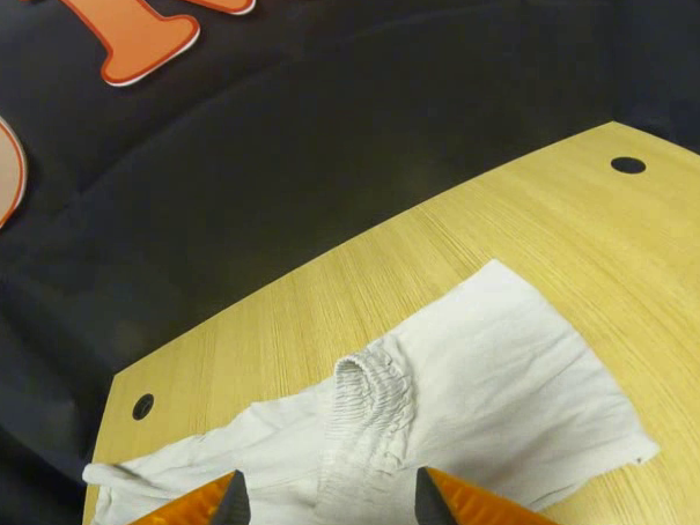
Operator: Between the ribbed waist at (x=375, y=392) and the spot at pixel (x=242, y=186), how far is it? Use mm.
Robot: 329
